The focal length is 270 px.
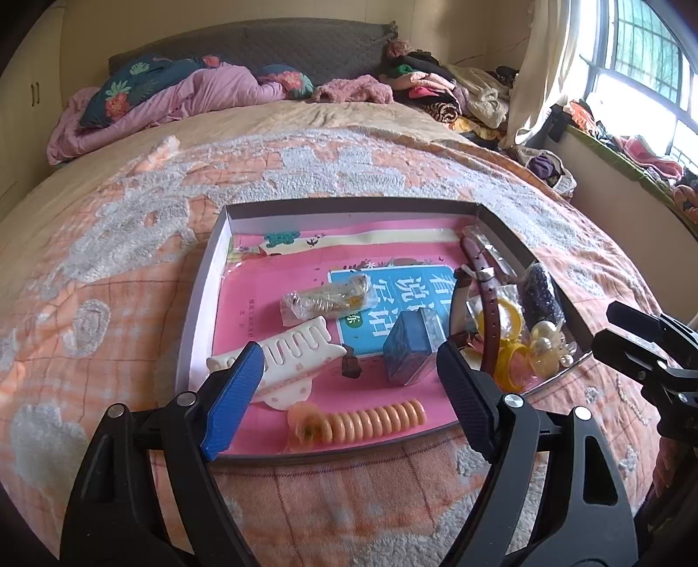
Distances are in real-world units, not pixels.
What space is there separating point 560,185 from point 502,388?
59.20 inches

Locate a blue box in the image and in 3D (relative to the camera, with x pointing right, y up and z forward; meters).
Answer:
(410, 345), at (0.034, -0.036, 0.140)

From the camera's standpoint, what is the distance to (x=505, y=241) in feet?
0.878

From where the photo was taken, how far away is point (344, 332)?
18.9cm

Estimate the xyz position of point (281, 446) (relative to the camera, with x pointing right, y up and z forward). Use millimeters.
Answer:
(-38, -95, 127)

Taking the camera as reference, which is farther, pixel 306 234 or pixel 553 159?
pixel 553 159

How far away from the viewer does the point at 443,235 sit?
0.298m

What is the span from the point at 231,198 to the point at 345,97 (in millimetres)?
1119

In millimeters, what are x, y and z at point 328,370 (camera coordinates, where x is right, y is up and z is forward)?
(-13, -60, 167)

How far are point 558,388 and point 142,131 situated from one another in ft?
5.140

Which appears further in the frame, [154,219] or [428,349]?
[154,219]

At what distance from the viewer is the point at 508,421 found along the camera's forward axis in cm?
6.2

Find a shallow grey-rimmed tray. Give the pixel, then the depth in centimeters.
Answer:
(349, 205), 27.7 centimeters

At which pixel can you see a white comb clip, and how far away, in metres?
(297, 353), 0.135 metres

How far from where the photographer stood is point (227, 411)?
2.87 inches

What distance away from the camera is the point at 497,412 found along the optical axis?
65mm

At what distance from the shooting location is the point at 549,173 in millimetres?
1101

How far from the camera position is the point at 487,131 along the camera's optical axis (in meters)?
1.333

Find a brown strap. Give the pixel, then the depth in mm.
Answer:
[484,297], 145 mm

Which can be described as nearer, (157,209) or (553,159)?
(157,209)

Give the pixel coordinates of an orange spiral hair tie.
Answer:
[375,421]

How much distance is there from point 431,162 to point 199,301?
0.514 meters
